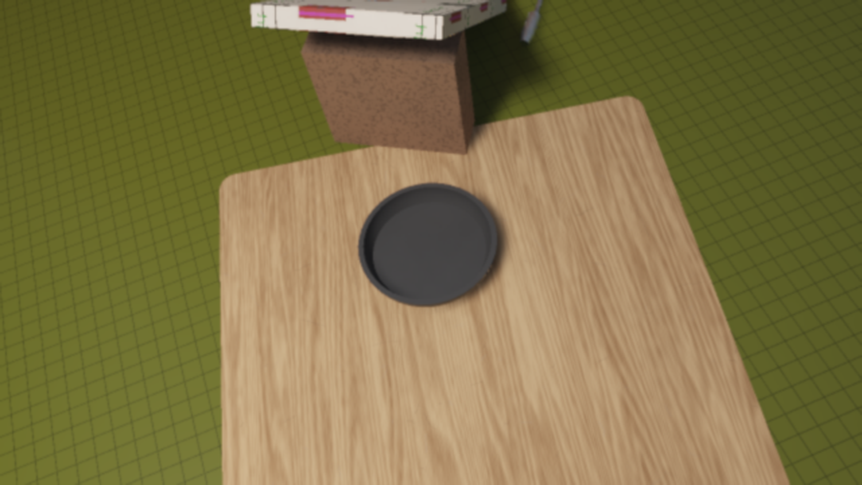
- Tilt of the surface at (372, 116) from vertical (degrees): 0
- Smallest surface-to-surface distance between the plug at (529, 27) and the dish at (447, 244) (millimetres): 144
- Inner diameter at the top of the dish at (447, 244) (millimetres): 82
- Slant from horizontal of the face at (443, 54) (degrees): 0
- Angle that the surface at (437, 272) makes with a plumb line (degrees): 90
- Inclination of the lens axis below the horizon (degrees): 59
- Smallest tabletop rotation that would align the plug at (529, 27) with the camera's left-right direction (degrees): 71
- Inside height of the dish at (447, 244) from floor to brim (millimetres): 12
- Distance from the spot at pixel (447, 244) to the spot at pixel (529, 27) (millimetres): 193
